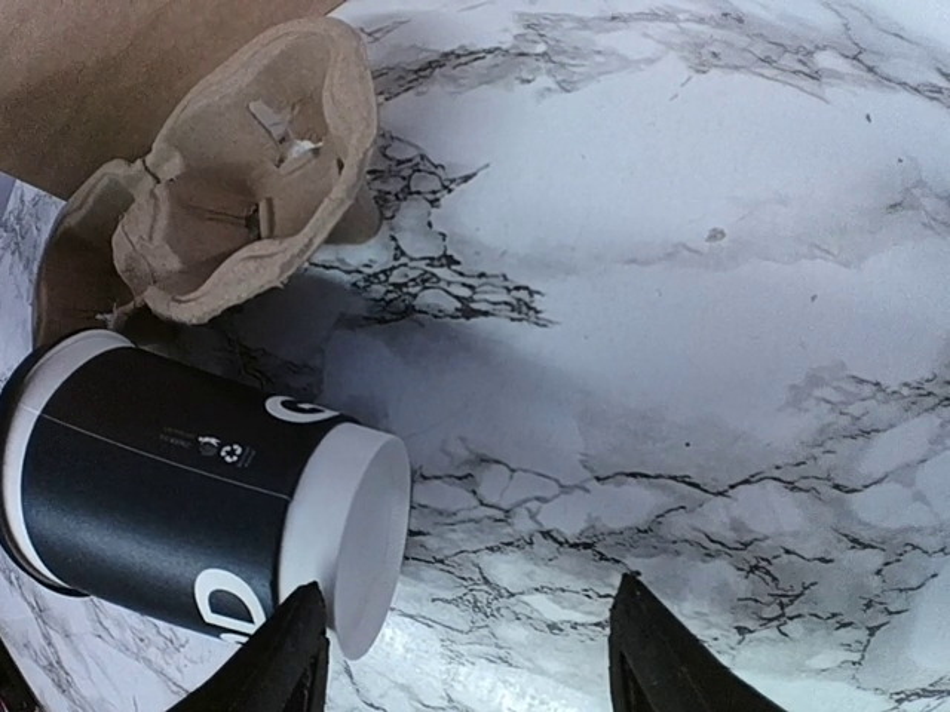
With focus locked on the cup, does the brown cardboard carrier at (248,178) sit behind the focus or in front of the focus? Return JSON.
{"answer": "behind the focus"}
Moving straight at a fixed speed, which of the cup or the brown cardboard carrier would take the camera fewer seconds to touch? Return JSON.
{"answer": "the cup"}
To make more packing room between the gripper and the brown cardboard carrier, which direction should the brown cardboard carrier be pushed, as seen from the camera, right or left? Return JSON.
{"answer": "left"}
